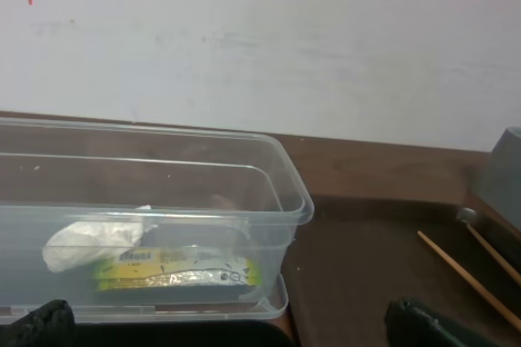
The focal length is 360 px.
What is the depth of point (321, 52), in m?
0.561
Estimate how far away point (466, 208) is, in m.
0.461
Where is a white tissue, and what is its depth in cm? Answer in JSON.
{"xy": [91, 240], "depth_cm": 24.4}
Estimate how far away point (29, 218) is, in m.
0.224
